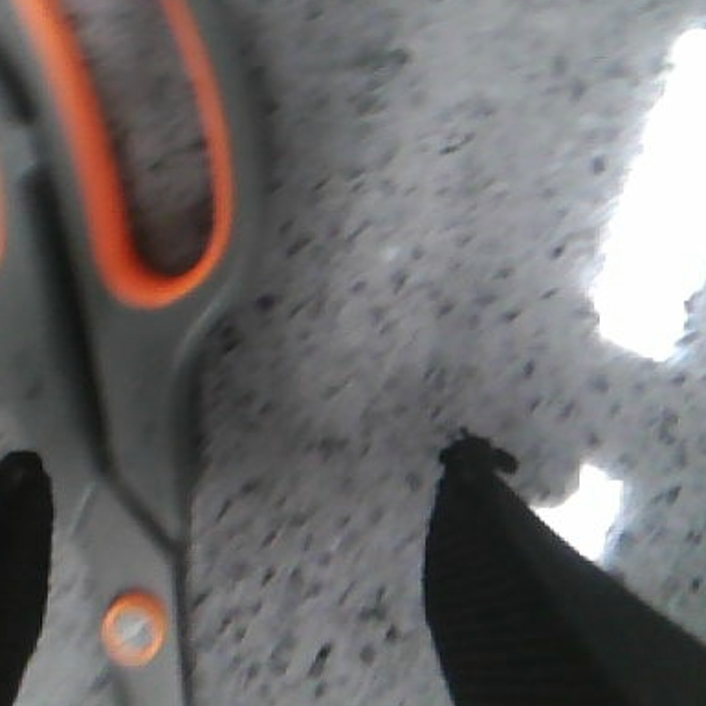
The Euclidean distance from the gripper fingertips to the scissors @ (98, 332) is 4.4 centimetres.
